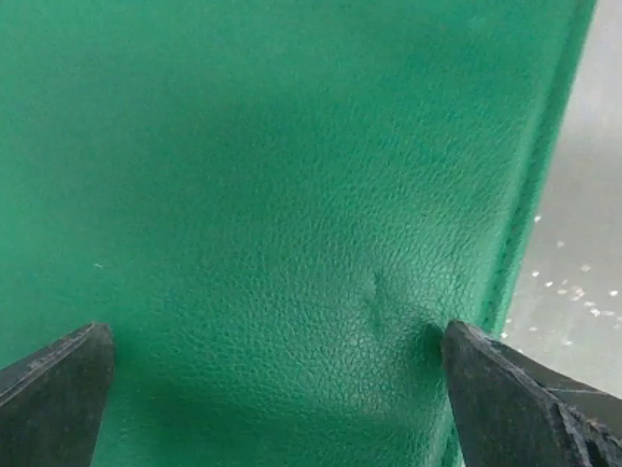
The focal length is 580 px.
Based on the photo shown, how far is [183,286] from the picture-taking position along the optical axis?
0.153 m

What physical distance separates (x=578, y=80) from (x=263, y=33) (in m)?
0.168

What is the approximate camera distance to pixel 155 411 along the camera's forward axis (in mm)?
149

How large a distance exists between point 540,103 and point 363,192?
0.057 metres

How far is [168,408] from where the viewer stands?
0.490 feet

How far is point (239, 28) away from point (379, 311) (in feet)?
0.290

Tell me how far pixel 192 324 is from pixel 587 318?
0.598ft

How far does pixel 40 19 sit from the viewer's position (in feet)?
0.529

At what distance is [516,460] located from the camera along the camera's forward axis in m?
0.105

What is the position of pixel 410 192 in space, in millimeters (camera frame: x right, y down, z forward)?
(27, -11, 162)

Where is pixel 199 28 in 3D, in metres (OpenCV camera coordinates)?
(-0.032, -0.058, 0.164)

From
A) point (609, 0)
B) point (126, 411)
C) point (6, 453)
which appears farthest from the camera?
point (609, 0)

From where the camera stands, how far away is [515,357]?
118mm

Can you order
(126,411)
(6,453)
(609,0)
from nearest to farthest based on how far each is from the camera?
1. (6,453)
2. (126,411)
3. (609,0)

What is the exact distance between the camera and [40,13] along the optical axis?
162 mm

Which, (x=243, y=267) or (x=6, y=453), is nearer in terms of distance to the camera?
(x=6, y=453)

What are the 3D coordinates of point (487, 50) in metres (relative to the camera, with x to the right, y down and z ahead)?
(0.049, -0.051, 0.168)

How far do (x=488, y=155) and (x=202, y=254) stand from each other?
84 mm

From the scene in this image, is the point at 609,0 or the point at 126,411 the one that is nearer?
the point at 126,411

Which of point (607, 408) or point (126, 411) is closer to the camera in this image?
point (607, 408)

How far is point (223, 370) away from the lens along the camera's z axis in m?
0.151

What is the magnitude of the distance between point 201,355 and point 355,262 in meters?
0.049

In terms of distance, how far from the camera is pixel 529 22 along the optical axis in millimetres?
171
